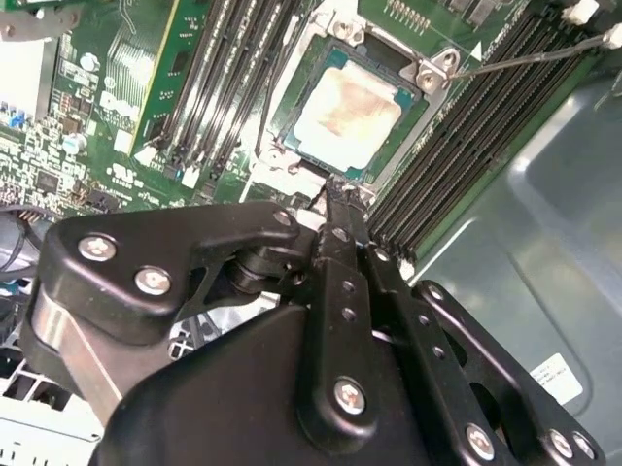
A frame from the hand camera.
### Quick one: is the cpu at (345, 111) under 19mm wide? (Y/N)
N

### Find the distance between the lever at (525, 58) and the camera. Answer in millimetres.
173

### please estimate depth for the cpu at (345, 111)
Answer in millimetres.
186

